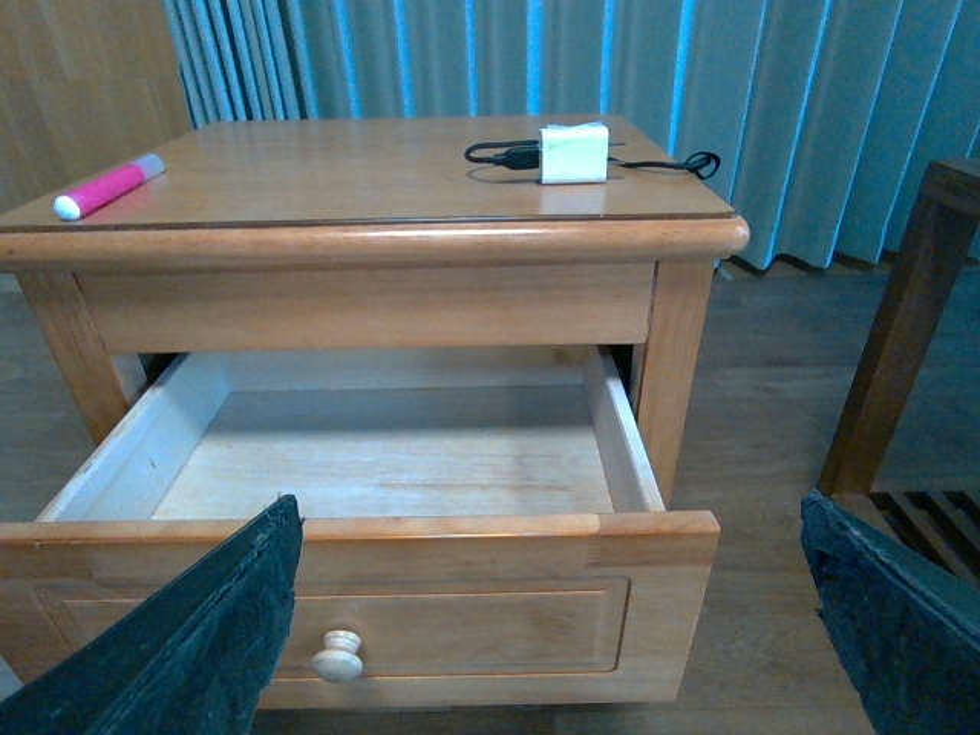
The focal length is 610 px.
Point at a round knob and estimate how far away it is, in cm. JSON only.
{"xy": [339, 665], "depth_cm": 29.2}
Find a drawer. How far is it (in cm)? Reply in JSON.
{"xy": [501, 555], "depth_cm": 28.1}
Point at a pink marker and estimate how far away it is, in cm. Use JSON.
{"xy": [94, 195], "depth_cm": 39.5}
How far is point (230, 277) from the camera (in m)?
0.387
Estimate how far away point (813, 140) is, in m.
1.437
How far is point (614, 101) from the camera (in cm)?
138.5
